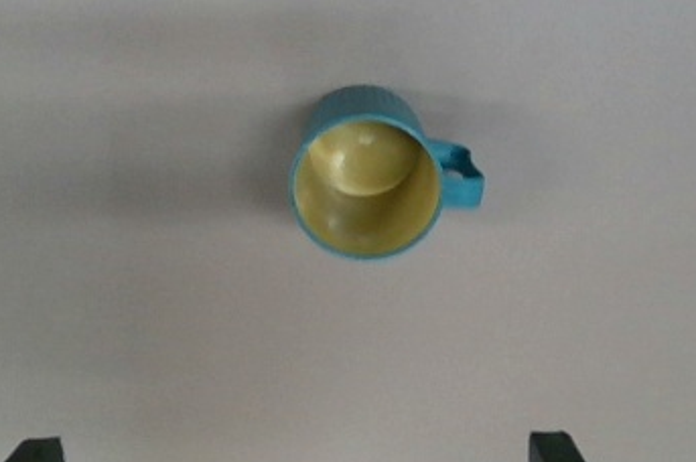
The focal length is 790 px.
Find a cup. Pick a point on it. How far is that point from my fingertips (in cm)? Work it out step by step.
Where the fingertips would meet: at (298, 448), depth ≈ 16.4 cm
Cup: at (374, 181), depth ≈ 49.0 cm
Ahead = object depth - fingertip depth = 49.0 - 16.4 = 32.6 cm
Right of the fingertips ≈ 2.6 cm
Down from the fingertips ≈ -4.9 cm
Total distance = √(ahead² + right² + down²) = √(32.6² + 2.6² + (-4.9)²) = 33.1 cm
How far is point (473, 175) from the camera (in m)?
0.44
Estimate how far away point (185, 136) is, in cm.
50.1
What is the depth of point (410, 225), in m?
0.43
